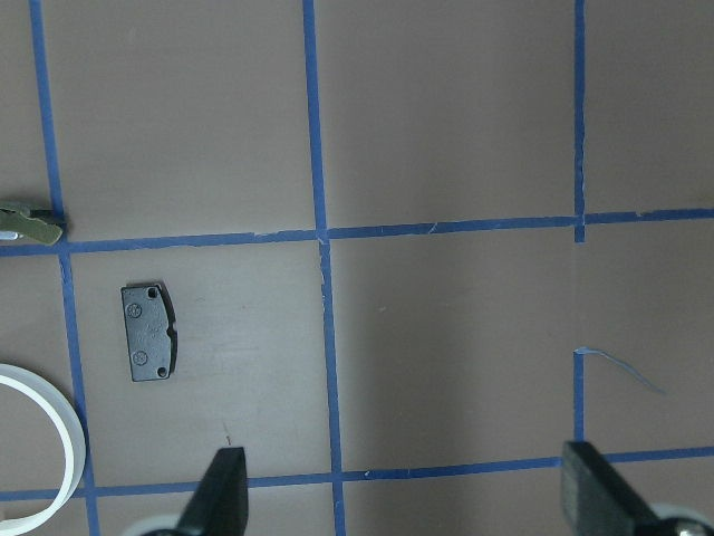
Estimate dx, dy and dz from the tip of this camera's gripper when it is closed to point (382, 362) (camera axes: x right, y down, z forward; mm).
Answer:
(9, 31, 337)

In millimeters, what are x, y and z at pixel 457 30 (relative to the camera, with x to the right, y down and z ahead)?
(88, -215, 464)

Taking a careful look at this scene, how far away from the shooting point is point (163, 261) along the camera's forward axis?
479 mm

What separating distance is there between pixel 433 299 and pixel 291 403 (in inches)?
6.65

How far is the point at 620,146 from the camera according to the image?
0.48 m

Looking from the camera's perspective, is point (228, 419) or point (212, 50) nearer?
point (212, 50)

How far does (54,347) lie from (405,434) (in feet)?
1.13

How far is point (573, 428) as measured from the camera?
0.51 meters

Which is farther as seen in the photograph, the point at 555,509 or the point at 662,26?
the point at 555,509

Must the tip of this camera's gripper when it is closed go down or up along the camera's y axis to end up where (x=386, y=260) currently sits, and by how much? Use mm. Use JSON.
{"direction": "up", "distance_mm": 66}

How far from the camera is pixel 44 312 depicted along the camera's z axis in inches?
18.95

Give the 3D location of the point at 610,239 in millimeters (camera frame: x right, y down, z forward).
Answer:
(238, -29, 491)

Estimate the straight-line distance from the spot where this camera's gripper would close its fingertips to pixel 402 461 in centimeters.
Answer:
37.4

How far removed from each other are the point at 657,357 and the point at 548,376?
11.0cm

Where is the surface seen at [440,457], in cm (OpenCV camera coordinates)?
(7.9, 18.4, 51.0)

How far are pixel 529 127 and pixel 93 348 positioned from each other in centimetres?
45.6

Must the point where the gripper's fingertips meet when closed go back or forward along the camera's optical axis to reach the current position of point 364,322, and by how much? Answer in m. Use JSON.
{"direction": "forward", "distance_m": 0.332}

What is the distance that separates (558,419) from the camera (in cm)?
51.0

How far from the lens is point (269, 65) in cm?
46.3

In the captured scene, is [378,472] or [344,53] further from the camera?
[378,472]

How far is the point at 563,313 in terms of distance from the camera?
0.50m

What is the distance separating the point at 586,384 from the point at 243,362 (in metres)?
0.33

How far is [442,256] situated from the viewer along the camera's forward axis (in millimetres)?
487

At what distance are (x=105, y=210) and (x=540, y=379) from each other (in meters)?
0.44

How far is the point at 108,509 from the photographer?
0.51 meters
